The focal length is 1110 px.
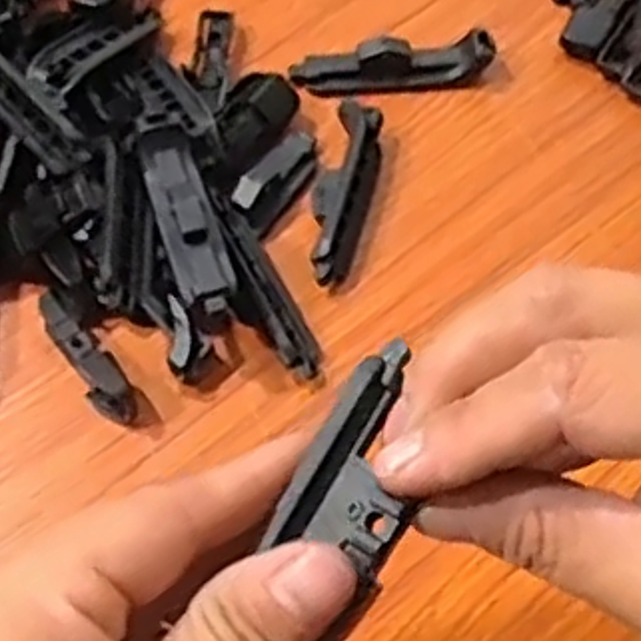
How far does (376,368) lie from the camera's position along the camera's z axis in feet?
0.744

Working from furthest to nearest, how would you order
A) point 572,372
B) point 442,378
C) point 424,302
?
point 424,302 > point 442,378 > point 572,372

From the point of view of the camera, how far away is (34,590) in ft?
0.606

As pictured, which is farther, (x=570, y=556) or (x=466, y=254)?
(x=466, y=254)

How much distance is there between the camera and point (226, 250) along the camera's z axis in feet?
1.160

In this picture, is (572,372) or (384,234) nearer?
(572,372)

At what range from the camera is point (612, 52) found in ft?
1.420

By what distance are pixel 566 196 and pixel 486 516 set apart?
0.223m

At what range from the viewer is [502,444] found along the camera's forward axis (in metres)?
0.199

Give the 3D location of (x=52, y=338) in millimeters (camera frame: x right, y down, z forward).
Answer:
(-87, 6, 363)

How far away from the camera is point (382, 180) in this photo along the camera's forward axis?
0.405 m

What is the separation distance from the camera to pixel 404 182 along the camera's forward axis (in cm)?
40.7

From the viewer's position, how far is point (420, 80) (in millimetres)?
421

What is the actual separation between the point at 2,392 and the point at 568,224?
0.682 ft

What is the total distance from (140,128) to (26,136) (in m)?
0.040

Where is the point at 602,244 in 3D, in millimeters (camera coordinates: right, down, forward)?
(103, -28, 407)

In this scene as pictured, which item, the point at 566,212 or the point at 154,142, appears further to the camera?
the point at 566,212

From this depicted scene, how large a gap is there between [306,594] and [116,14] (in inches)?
11.42

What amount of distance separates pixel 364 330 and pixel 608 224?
0.105m

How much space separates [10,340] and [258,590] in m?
0.193

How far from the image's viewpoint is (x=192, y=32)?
0.431 m

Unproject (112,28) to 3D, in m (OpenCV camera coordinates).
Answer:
(-0.077, -0.109, 0.421)

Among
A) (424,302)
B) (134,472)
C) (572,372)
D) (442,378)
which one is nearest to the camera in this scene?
(572,372)
